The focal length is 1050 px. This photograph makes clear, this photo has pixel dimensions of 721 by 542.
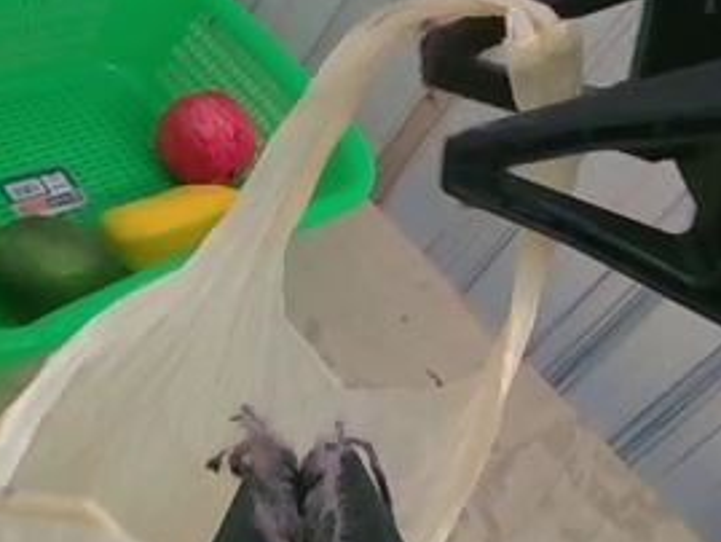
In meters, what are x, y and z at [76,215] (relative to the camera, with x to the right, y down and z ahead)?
(-0.184, -0.036, 0.668)

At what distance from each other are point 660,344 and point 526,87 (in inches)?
24.19

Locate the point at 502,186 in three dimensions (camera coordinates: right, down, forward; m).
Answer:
(0.032, -0.020, 0.238)

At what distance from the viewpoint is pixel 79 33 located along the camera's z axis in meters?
0.741

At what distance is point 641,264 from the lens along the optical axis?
240 millimetres

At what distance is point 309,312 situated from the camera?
28.93 inches

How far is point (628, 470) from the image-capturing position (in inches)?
31.66

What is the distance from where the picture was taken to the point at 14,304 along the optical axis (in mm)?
567

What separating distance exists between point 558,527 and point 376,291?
203 mm

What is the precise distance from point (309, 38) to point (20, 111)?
298 millimetres

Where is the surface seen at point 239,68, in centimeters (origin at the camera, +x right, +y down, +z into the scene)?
(-8.9, -14.9, 75.3)

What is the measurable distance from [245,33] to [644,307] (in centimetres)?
37.0

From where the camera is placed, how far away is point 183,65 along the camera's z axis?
30.53 inches

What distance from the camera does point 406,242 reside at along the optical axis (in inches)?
33.24

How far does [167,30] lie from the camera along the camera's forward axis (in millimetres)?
769

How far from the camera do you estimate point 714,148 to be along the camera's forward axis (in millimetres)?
242

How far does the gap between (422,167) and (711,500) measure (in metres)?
0.344
